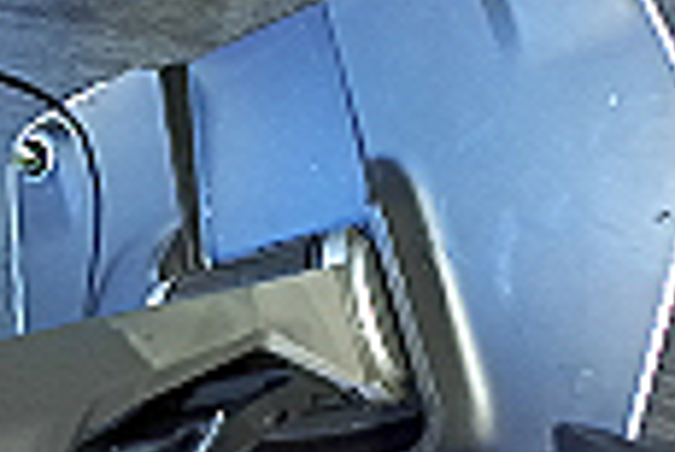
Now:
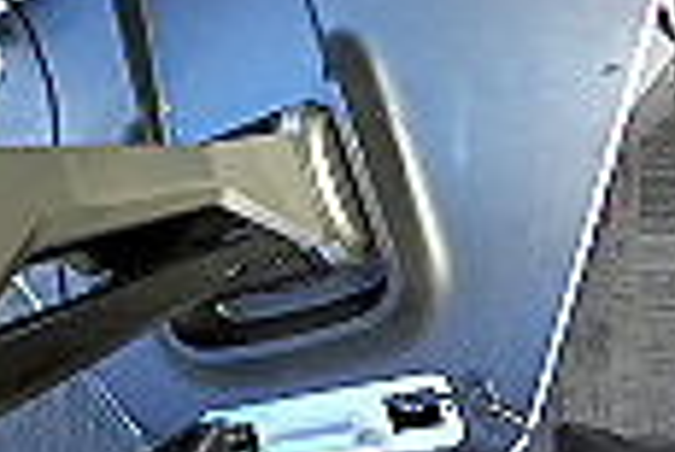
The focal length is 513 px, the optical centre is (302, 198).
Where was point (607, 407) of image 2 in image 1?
out of view
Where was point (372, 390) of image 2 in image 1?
out of view
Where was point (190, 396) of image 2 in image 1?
out of view
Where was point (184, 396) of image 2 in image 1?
out of view
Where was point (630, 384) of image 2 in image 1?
out of view
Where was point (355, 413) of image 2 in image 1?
out of view
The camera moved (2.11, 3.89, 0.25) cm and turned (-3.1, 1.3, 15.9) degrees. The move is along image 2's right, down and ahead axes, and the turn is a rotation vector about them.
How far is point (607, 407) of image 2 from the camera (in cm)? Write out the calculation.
In image 1: out of view, so can't triangulate
Depth ≈ 62.7 cm
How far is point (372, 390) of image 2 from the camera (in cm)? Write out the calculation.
In image 1: out of view, so can't triangulate
Depth ≈ 41.6 cm
